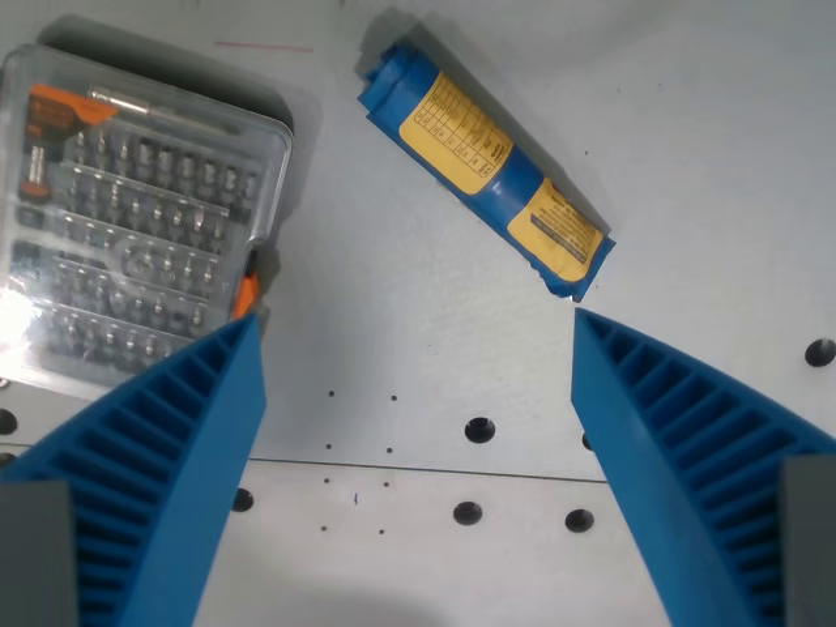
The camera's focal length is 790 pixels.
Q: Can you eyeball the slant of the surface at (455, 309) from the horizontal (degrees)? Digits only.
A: 0
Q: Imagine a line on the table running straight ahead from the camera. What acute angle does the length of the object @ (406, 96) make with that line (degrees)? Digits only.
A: 47
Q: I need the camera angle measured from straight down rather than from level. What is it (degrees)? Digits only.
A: 23
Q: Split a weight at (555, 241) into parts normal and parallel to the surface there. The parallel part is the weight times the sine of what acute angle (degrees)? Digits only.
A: 3
